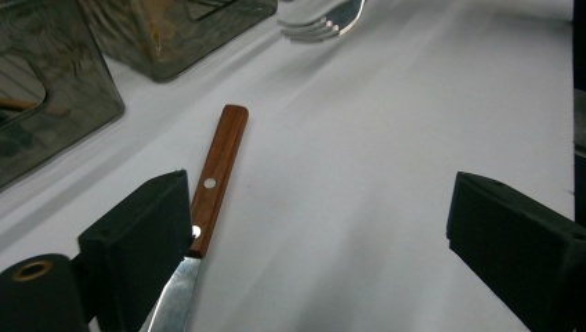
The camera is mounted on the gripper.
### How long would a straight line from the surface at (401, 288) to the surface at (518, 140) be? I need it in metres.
0.147 meters

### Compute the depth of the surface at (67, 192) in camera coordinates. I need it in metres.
0.156 meters

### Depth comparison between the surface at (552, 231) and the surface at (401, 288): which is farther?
the surface at (401, 288)

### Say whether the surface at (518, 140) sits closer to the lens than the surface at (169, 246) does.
no

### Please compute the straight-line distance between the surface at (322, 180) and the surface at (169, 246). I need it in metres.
0.107 meters

